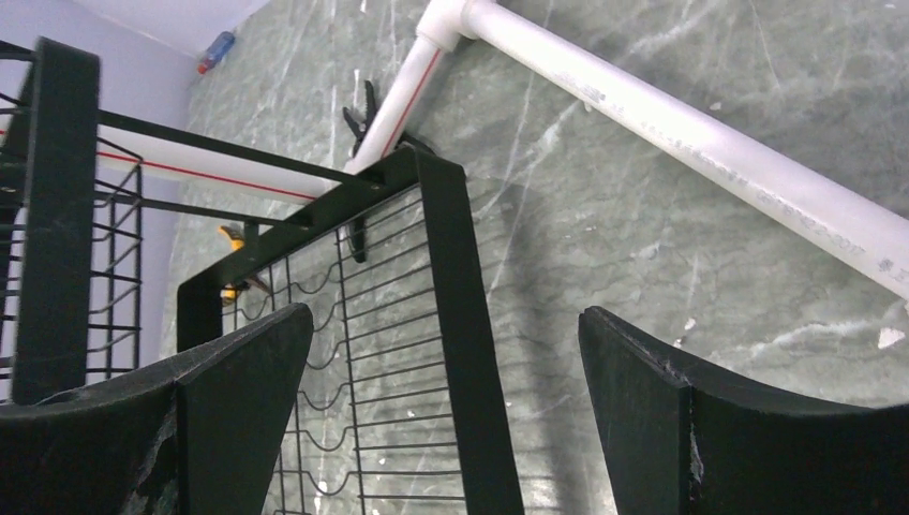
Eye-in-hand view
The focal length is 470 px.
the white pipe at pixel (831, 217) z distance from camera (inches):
7.4
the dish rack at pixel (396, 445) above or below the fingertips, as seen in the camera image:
below
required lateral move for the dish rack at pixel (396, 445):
left
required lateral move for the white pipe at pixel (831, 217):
right
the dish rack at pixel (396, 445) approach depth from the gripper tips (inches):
1.7
